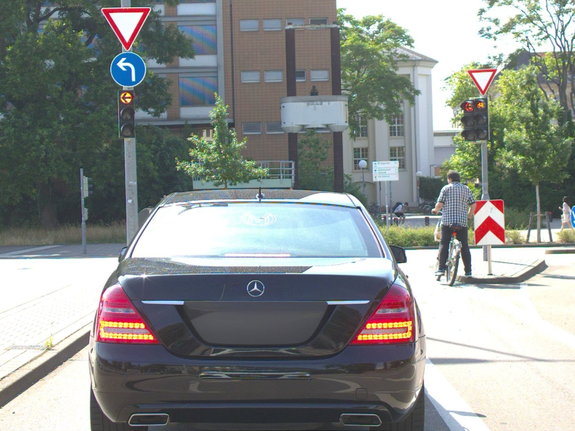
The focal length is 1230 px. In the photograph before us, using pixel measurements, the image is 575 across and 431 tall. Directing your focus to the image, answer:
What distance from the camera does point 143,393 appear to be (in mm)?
5990

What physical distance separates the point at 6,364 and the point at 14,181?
50223 millimetres

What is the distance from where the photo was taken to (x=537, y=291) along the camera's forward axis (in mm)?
18810

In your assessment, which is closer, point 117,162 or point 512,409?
point 512,409

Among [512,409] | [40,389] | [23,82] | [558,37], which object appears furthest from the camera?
[558,37]

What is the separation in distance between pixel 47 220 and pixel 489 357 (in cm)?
5462

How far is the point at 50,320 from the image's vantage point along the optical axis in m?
13.5

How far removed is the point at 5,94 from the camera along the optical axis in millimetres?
59442

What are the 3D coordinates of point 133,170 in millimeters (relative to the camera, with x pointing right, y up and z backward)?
(-7550, 2188, -60444)

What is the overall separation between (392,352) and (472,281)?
14693 millimetres

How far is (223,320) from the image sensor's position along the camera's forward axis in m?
6.05

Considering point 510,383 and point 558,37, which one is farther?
point 558,37

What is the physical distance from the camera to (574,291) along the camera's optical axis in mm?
18758

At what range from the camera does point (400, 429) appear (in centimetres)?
601

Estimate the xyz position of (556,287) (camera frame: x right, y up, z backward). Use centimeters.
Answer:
(424, -113, -1940)

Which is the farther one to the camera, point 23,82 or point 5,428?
point 23,82

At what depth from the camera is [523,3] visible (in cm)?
7810

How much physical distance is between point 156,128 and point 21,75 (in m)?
13.9

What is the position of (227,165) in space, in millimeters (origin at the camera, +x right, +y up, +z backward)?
(-2424, 1982, -49485)

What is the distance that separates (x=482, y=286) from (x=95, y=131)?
42.1 m

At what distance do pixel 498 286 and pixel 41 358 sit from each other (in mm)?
10913

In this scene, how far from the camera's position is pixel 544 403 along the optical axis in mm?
8997

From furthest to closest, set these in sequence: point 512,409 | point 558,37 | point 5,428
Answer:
point 558,37 > point 512,409 > point 5,428
